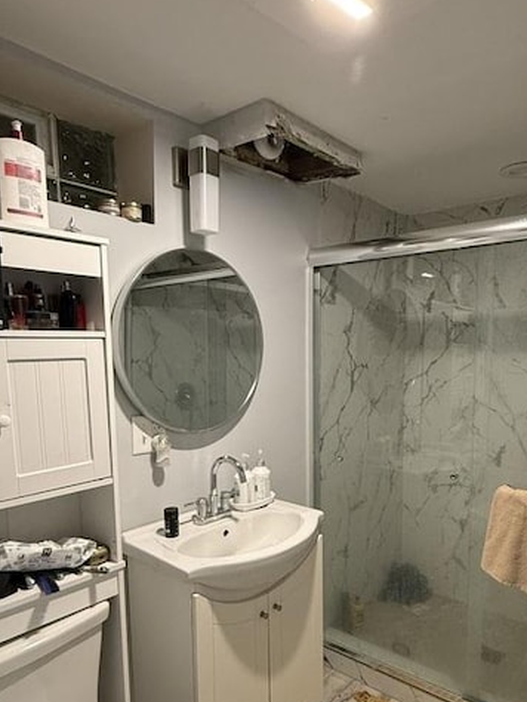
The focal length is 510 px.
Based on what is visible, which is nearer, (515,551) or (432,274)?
(515,551)

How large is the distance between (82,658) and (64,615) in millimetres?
134

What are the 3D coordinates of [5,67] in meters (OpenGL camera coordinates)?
(-0.67, 0.73, -1.51)

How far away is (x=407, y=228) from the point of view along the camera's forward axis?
3033 mm

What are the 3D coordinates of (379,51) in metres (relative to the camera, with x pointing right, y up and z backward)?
(0.31, 0.77, -1.40)

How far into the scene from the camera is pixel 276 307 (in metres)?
2.23

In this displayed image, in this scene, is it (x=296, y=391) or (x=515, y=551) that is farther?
(x=296, y=391)

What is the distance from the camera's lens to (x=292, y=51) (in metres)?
1.44

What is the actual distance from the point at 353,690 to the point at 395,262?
191 centimetres

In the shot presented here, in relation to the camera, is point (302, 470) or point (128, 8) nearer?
point (128, 8)

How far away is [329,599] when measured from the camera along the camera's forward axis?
7.88 ft

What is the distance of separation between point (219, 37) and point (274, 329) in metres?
1.09

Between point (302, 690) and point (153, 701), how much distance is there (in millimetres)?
536

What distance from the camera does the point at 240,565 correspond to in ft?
4.56

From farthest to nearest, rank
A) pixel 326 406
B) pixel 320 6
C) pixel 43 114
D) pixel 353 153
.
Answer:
pixel 326 406
pixel 353 153
pixel 43 114
pixel 320 6

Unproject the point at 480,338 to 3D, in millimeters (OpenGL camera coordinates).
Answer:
(1001, 46, -2271)

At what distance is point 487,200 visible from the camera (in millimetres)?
2684

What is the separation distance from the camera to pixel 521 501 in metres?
1.80

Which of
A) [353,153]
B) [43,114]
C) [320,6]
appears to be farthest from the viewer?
[353,153]

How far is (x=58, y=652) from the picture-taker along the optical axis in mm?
1277

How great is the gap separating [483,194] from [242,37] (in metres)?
1.68

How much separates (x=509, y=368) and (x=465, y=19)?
4.58 ft

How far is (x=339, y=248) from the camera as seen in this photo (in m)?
2.25
